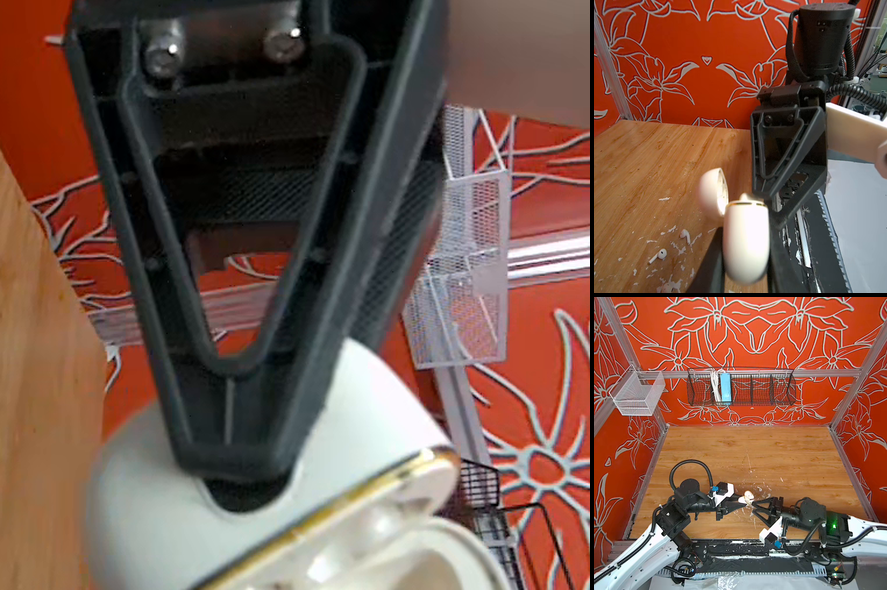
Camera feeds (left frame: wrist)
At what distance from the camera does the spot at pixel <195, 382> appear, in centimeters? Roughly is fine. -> Depth: 12 cm.
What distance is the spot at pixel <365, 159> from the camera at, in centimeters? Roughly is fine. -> Around 12 cm.
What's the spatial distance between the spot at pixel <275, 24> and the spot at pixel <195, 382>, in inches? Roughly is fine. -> They're about 2 in apart.
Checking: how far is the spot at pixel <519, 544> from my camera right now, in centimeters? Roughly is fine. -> 82 cm, roughly.
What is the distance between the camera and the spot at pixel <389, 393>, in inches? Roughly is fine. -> It's roughly 5 in from the lens.
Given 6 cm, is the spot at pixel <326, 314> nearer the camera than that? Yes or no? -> no
